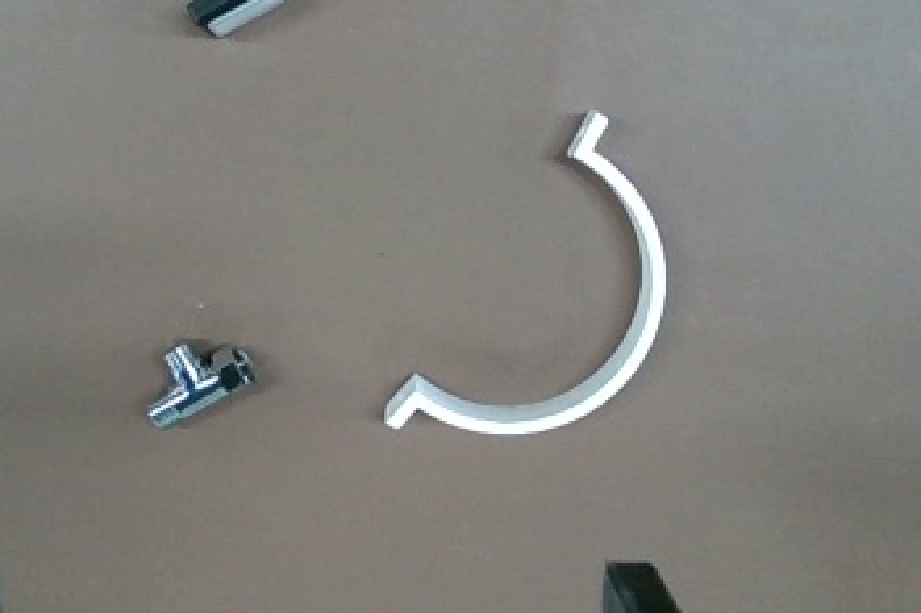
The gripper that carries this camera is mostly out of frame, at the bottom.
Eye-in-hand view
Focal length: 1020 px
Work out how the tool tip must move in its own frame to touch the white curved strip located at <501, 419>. right 0.078 m / down 0.083 m / forward 0.369 m
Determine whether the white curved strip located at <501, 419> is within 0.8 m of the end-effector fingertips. yes
